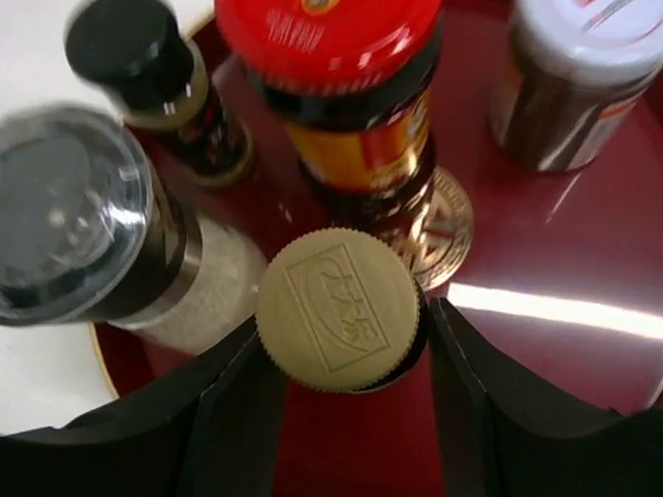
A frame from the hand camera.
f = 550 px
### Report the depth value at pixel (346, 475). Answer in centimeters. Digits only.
24.6

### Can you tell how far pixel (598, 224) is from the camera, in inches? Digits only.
10.1

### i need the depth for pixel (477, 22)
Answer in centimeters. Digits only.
29.5

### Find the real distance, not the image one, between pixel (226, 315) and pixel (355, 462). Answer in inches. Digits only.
3.6

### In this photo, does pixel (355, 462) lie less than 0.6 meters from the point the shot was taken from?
Yes.

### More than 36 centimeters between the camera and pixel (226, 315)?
No.

